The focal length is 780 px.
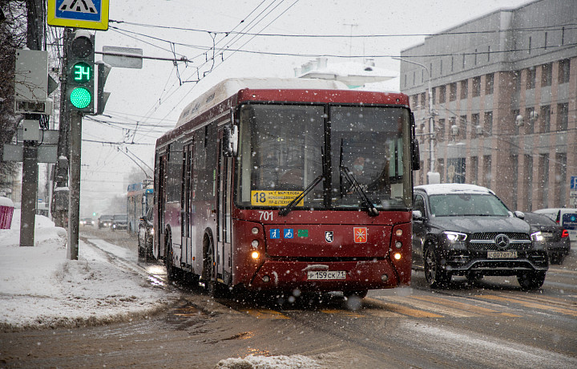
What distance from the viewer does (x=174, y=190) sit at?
1509 centimetres

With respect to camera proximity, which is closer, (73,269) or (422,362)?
(422,362)

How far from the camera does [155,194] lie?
1778cm

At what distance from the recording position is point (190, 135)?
13727 mm

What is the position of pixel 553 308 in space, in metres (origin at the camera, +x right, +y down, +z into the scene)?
(3.64, 1.70, 10.67)

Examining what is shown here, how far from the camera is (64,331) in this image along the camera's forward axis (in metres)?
7.86

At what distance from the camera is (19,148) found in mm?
18266

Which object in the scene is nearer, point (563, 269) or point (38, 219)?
point (563, 269)

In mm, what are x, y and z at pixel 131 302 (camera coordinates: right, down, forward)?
(-2051, 1537, 10156)

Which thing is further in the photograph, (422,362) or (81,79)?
(81,79)

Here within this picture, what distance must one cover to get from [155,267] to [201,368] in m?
14.8

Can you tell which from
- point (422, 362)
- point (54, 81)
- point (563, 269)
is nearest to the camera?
point (422, 362)

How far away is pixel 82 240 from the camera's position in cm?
3981

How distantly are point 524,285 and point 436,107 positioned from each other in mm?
52458

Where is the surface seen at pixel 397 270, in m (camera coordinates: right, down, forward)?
(1.46, 1.15, 10.33)

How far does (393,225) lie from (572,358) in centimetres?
386

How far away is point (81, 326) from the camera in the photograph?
8227mm

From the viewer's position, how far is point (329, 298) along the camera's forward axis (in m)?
12.1

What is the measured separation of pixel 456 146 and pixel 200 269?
172 ft

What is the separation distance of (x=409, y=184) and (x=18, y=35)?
13.6 m

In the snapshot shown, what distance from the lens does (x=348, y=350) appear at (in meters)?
6.92

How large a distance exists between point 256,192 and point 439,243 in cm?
493

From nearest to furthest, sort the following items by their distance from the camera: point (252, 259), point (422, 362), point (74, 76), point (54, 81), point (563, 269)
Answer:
point (422, 362), point (252, 259), point (74, 76), point (54, 81), point (563, 269)
